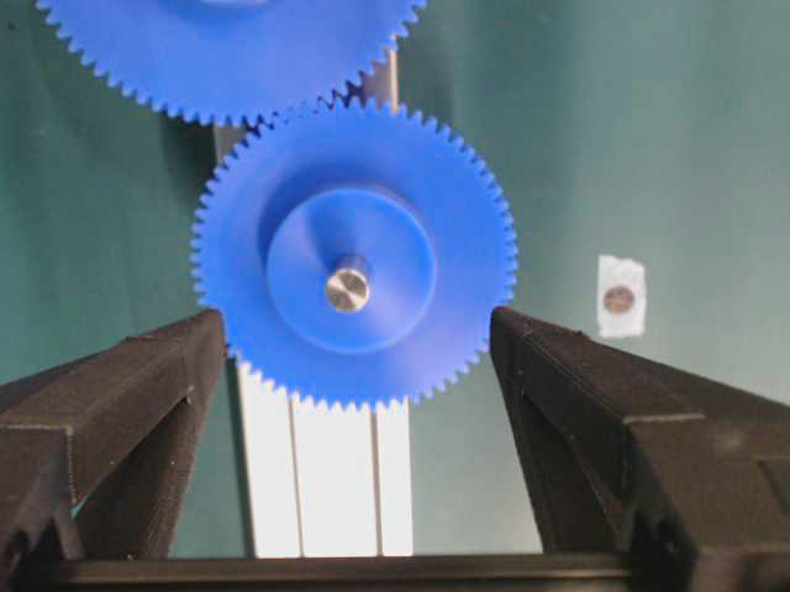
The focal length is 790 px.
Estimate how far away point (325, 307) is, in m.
0.236
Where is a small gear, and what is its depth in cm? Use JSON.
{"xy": [354, 239], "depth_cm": 23.0}
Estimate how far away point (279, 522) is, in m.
0.322
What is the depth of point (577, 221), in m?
0.294
